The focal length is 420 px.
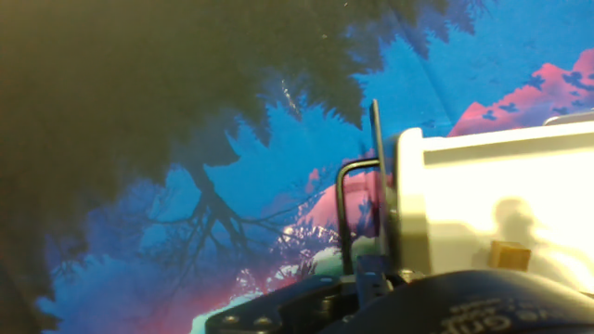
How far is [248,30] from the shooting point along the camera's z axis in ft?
1.287

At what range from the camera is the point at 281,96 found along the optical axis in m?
0.395

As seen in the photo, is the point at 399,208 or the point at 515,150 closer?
the point at 399,208

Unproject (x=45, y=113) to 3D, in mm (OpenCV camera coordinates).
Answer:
(-243, -52, 399)

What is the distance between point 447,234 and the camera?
0.310m

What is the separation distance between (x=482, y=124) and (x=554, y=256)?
13.8cm

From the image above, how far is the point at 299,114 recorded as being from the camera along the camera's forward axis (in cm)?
39.6

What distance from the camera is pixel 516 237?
30.7 cm

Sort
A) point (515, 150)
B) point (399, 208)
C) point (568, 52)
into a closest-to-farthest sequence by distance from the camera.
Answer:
point (399, 208) < point (515, 150) < point (568, 52)

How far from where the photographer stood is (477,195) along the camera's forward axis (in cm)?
30.9

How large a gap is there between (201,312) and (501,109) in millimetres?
343

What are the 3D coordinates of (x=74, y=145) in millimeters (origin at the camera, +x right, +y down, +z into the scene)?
(-217, -22, 400)

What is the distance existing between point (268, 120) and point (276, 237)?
0.112 meters

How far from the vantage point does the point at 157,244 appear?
0.405 m

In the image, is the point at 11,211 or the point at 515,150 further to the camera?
the point at 11,211

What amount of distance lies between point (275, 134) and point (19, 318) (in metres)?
0.308

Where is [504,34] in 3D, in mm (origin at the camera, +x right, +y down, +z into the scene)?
(186, -124, 391)

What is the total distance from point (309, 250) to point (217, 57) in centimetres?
20.2

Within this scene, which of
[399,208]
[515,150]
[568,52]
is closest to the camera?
[399,208]

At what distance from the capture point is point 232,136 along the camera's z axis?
1.305 feet

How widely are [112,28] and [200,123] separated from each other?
0.119 metres

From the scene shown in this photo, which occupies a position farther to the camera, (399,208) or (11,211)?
(11,211)

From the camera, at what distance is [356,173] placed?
398 millimetres
